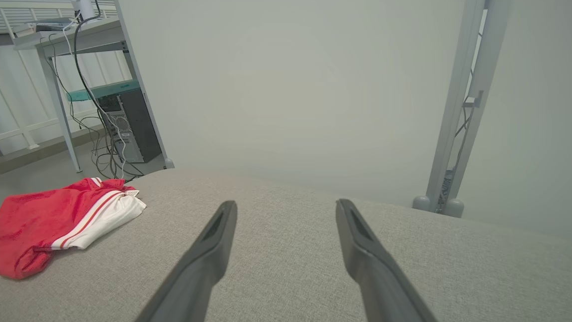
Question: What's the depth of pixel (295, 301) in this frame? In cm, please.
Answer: The camera is 23.8 cm from pixel (295, 301).

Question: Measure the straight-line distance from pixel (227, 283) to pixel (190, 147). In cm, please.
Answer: Estimated: 80.2 cm.

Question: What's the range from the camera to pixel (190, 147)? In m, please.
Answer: Estimated at 0.981 m.

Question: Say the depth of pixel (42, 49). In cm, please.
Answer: About 136.9 cm from the camera.

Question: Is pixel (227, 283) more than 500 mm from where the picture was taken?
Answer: No.

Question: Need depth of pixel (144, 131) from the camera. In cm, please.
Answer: About 178.0 cm.

